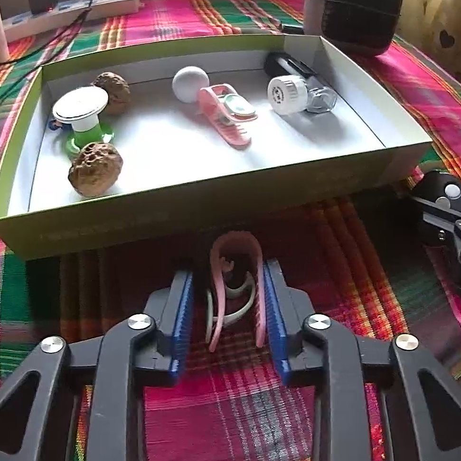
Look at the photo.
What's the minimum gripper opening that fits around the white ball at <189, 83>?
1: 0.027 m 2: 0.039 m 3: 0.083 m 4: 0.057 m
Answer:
1: 0.027 m
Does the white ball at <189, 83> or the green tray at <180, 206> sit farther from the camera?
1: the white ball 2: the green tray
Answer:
1: the white ball
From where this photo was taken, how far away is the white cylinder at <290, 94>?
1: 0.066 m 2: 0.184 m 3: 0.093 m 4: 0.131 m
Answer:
2: 0.184 m
